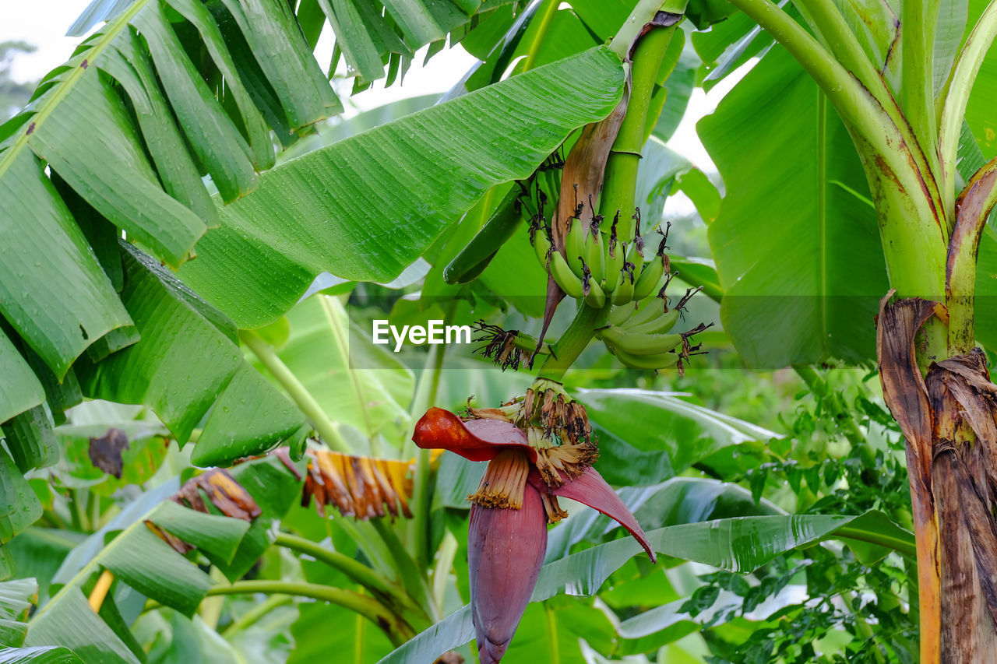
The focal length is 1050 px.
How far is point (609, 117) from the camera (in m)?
1.413
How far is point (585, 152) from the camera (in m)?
1.413
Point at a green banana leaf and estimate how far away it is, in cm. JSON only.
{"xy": [678, 543], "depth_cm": 173.9}
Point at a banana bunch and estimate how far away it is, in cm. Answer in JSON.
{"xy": [600, 260], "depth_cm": 132.3}
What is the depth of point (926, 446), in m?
1.460
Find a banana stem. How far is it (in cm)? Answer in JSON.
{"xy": [633, 131], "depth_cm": 141.5}
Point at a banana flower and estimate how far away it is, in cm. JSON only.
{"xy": [520, 497], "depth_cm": 123.4}
